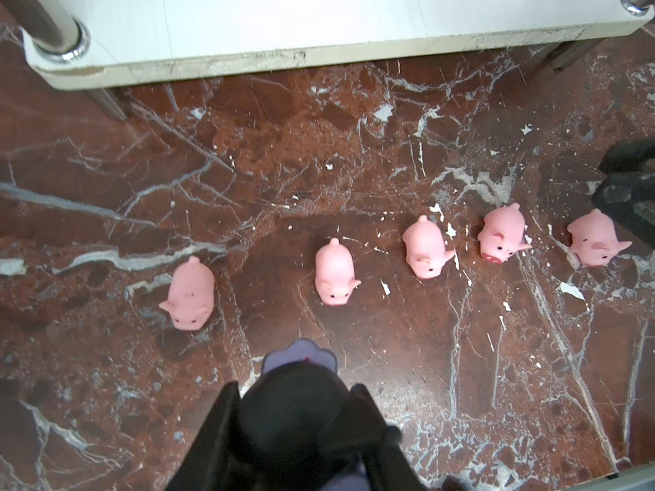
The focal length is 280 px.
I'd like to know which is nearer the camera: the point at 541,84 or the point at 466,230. the point at 466,230
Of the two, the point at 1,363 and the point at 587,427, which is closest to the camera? the point at 1,363
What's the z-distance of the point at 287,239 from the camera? approximately 234 mm
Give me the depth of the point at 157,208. approximately 214 mm
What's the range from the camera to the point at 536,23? approximately 243 mm
